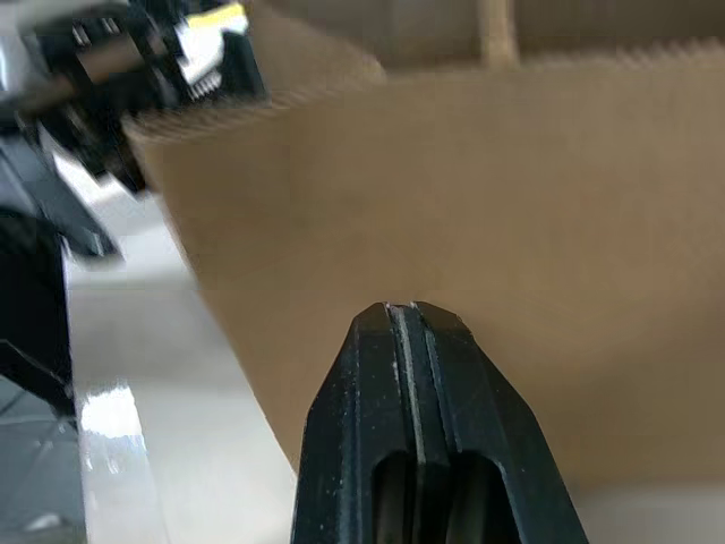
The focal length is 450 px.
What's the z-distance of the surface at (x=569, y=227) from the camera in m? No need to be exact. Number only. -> 0.08
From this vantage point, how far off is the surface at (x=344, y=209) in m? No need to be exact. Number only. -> 0.08
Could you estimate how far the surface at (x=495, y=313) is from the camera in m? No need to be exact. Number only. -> 0.09
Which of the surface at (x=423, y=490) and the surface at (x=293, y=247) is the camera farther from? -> surface at (x=293, y=247)
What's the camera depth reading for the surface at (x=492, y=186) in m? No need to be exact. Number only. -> 0.08
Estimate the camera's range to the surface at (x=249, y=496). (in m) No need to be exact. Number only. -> 0.16
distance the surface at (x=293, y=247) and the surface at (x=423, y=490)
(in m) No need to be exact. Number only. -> 0.05
